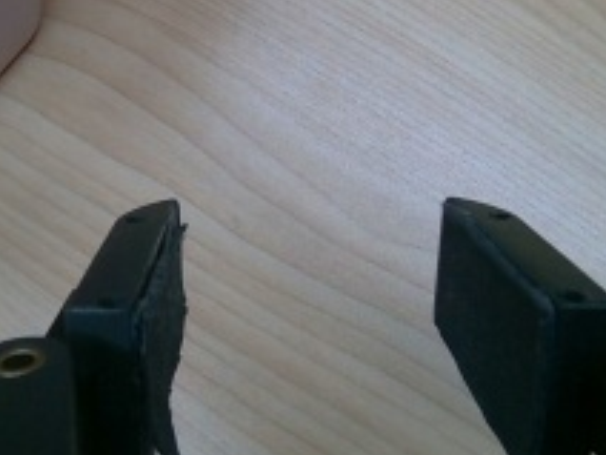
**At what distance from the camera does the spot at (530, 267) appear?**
0.081 metres.

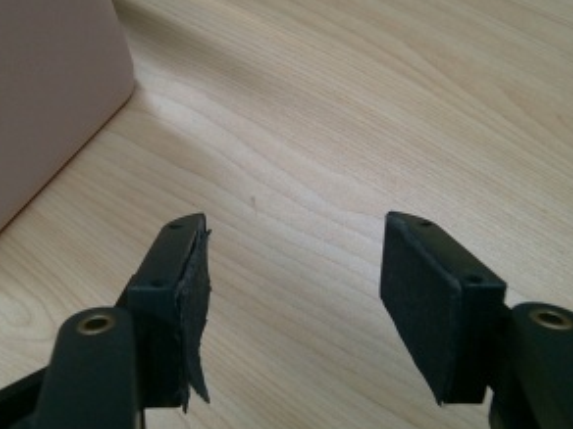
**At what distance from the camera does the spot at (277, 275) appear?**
0.196 metres.

